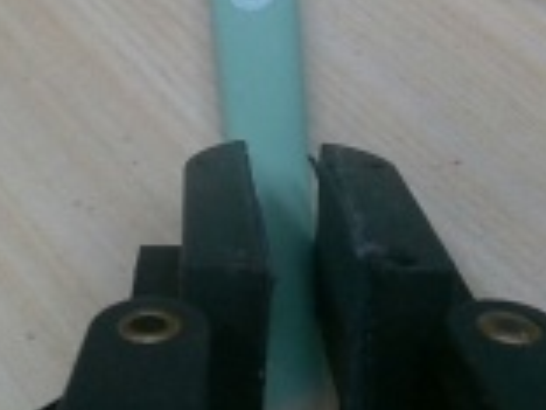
Question: Which of these two is further from the camera: the spot at pixel x=530, y=331, the spot at pixel x=540, y=240?
Answer: spot at pixel x=540, y=240

Question: From the camera's point of view, is the spot at pixel x=393, y=208 more than 60 mm away? (Y/N)
Answer: Y

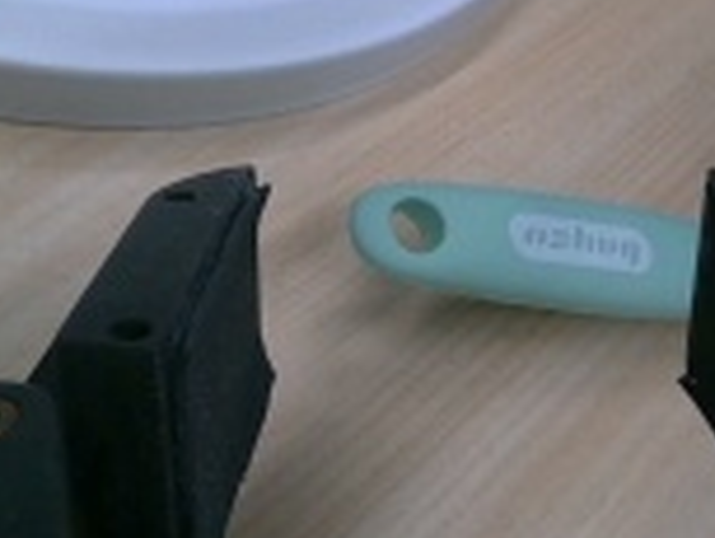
Question: Which of these two is further from the camera: the spot at pixel x=240, y=362, the spot at pixel x=119, y=133?
Answer: spot at pixel x=119, y=133

Question: From the camera's point of view, is the spot at pixel x=549, y=343 more than 300 mm away? (Y/N)
Answer: N

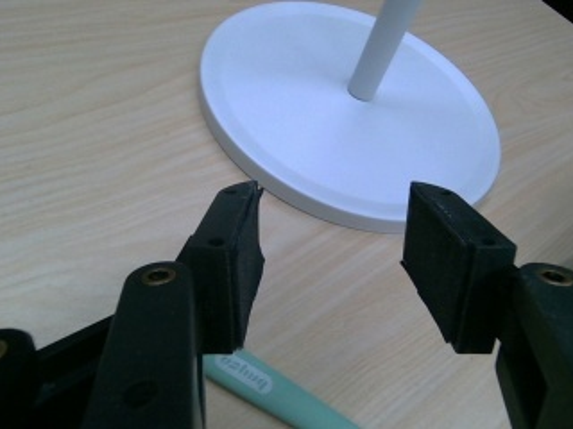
Question: Which of these two is further from the camera: the spot at pixel x=378, y=86, the spot at pixel x=491, y=365?
Answer: spot at pixel x=378, y=86

Question: From the camera's point of view, is the spot at pixel x=339, y=269 more than 100 mm away? (Y/N)
Answer: Y

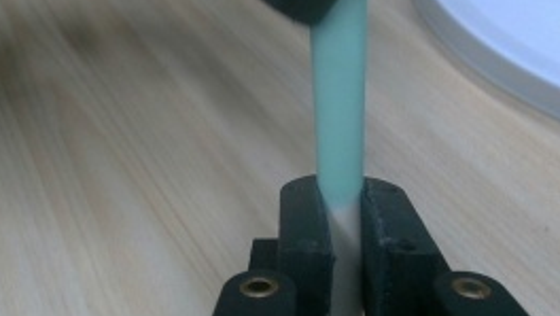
Question: Which of these two is further from the camera: the spot at pixel x=79, y=257, the spot at pixel x=64, y=128?
Answer: spot at pixel x=64, y=128

Question: From the camera's point of view, is the spot at pixel x=552, y=189 more than 200 mm away? (Y/N)
Answer: N

